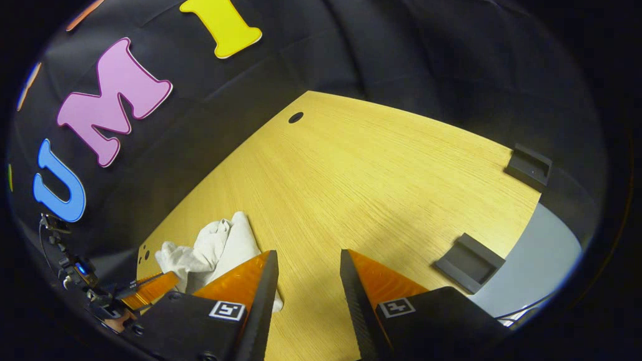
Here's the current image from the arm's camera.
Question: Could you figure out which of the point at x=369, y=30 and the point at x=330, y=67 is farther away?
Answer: The point at x=330, y=67

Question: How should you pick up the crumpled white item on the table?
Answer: Pinch a fold gently and lift slowly.

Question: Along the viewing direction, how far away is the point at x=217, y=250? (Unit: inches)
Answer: 13.8in

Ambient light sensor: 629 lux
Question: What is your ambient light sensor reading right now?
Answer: My ambient light sensor reads 629 lux.

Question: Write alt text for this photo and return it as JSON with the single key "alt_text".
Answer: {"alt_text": "Wide-angle view past two gripper fingers of a wooden table with a crumpled white cloth on it, in front of a black fabric backdrop with colourful letters."}

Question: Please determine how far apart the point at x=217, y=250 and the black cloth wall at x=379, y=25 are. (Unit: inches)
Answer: 32.7in

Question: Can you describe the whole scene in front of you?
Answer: I see a light wooden table with a crumpled white cloth-like item on its left side and two dark fittings along the right side. Behind it hangs black fabric decorated with large letters in blue, pink and yellow. My two gripper fingers, with orange parts and printed square markers, reach in from the bottom.

